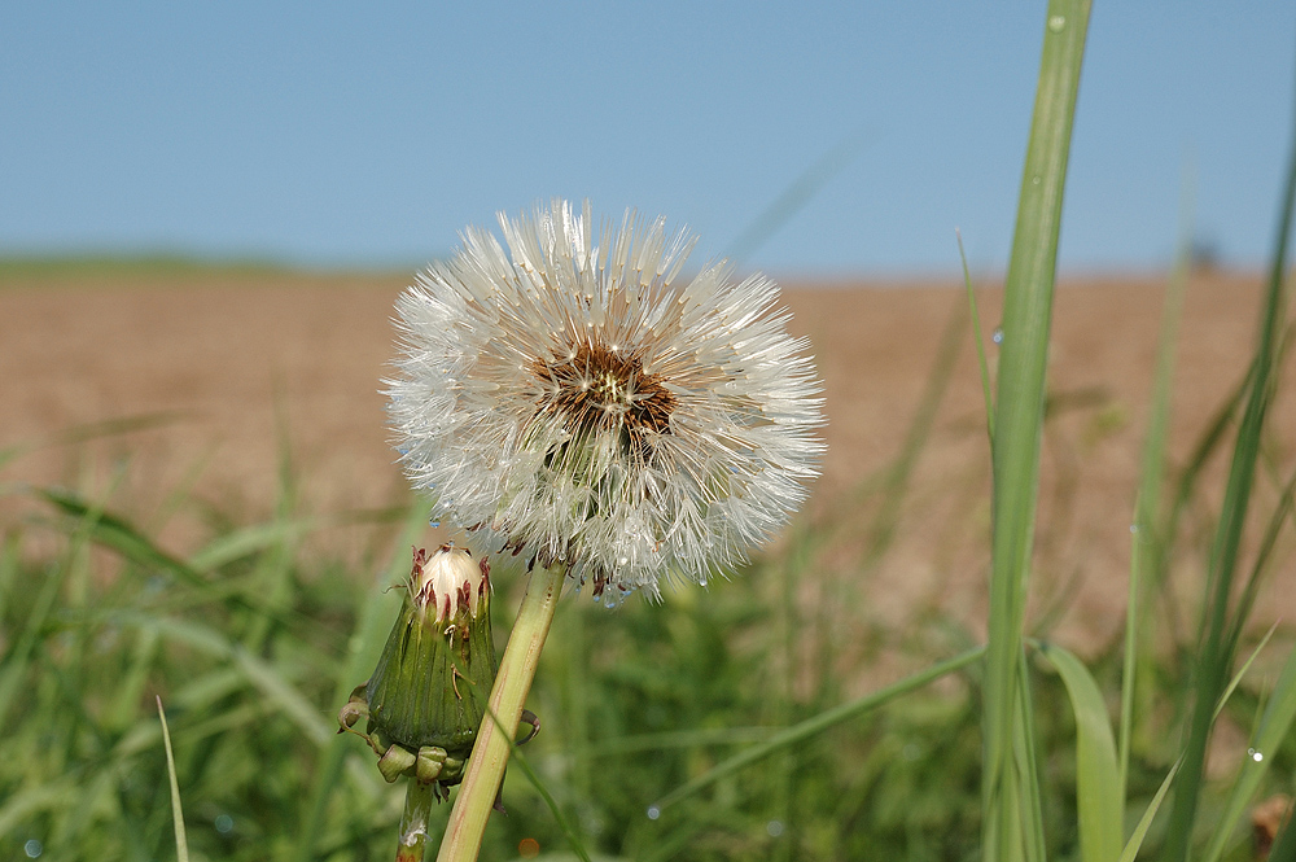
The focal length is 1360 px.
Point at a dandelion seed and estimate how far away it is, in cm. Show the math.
Position in the image: (604, 399)
Opposite edges: (398, 322), (810, 477)
Size in the image = √((810 − 398)² + (477 − 322)²) = 440 px
True size ≈ 4.4 cm
Distance = focal length × true size ÷ size in the image = 1360 × 4.4 ÷ 440 = 13.6 cm
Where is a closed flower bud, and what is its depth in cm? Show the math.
Position in the image: (430, 672)
Opposite edges: (407, 773), (459, 547)
Size in the image = √((459 − 407)² + (773 − 547)²) = 232 px
True size ≈ 2.1 cm
Distance = focal length × true size ÷ size in the image = 1360 × 2.1 ÷ 232 = 12.3 cm
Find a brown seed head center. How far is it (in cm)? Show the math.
Position in the image: (605, 392)
Opposite edges: (534, 370), (673, 410)
Size in the image = √((673 − 534)² + (410 − 370)²) = 145 px
True size ≈ 1.5 cm
Distance = focal length × true size ÷ size in the image = 1360 × 1.5 ÷ 145 = 14.1 cm
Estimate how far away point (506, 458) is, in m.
0.13
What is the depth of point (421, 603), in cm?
12.3
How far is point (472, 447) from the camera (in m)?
0.13
